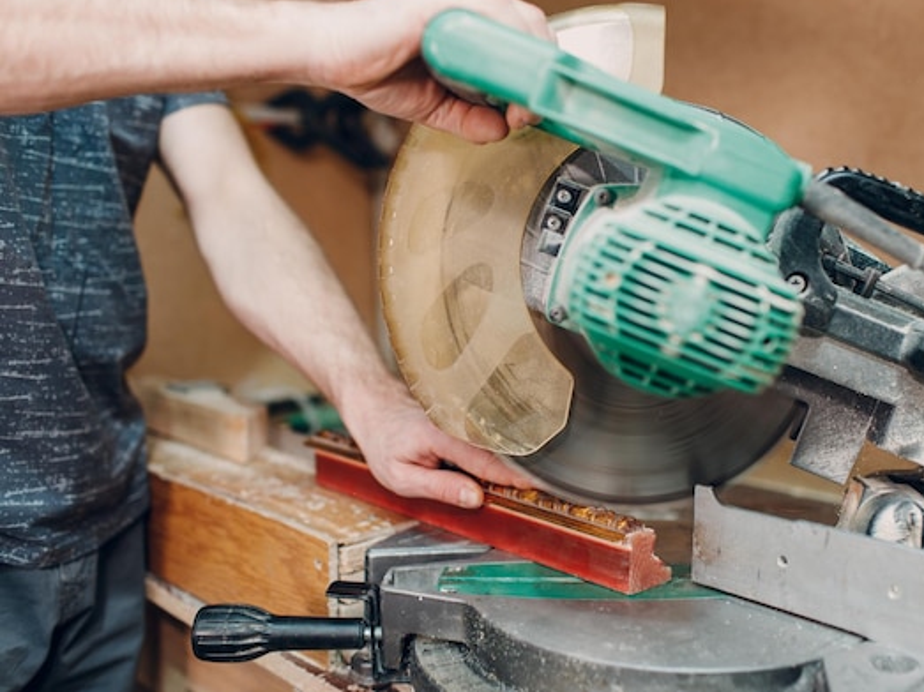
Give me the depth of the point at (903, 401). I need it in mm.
~813 mm
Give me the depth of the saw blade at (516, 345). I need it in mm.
~919 mm
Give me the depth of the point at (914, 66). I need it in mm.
~1165 mm
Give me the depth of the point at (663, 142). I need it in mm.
~737 mm
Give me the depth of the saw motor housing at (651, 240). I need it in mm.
~709 mm
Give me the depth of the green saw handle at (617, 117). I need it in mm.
~739 mm
